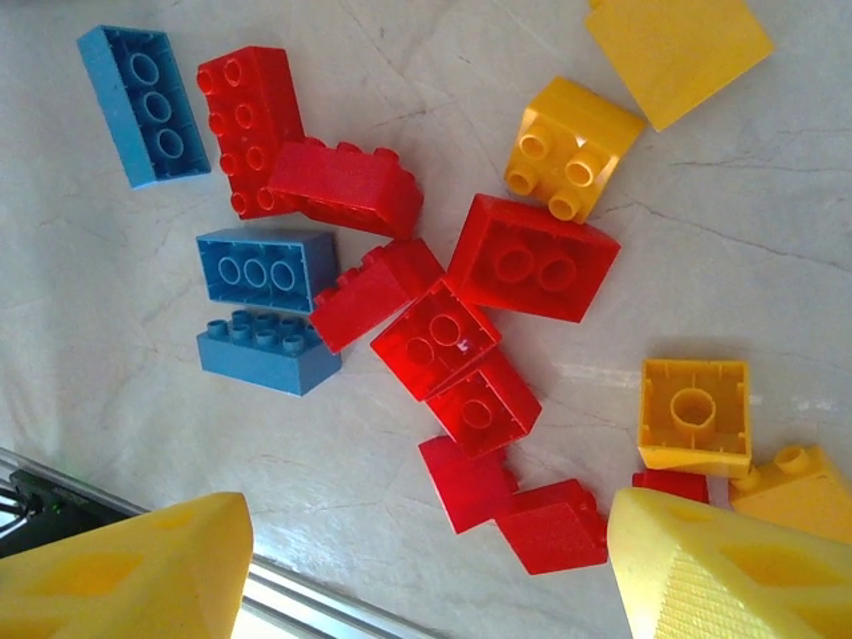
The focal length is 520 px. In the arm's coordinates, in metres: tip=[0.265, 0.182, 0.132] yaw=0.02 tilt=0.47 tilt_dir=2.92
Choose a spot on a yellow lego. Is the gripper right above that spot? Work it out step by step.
Yellow lego: pixel (575, 136)
Spot straight below the gripper: (563, 323)
Error right in the picture ≈ 0.002 m
Error up in the picture ≈ 0.062 m
Picture right, in the arm's axes = (cos(yaw), sin(yaw)) = (cos(0.02), sin(0.02)) = (1.000, 0.020)
Picture up, in the arm's axes = (-sin(yaw), cos(yaw)) = (-0.020, 1.000)
Move = error right · picture right + error up · picture up = 0.002 · (1.000, 0.020) + 0.062 · (-0.020, 1.000) = (0.001, 0.062) m
New position = tip + move = (0.265, 0.182) + (0.001, 0.062) = (0.266, 0.244) m
Distance to move = √(0.001² + 0.062²) = 0.062 m
Lined up (within 0.02 m)? 0.062 ≥ 0.02, so no
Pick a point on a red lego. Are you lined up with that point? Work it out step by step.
Red lego: pixel (522, 260)
Spot straight below the gripper: (563, 323)
Error right in the picture ≈ -0.013 m
Error up in the picture ≈ 0.023 m
Picture right, in the arm's axes = (cos(yaw), sin(yaw)) = (cos(0.02), sin(0.02)) = (1.000, 0.020)
Picture up, in the arm's axes = (-sin(yaw), cos(yaw)) = (-0.020, 1.000)
Move = error right · picture right + error up · picture up = -0.013 · (1.000, 0.020) + 0.023 · (-0.020, 1.000) = (-0.013, 0.023) m
New position = tip + move = (0.265, 0.182) + (-0.013, 0.023) = (0.252, 0.205) m
Distance to move = √((-0.013)² + 0.023²) = 0.026 m
Lined up (within 0.02 m)? 0.026 ≥ 0.02, so no
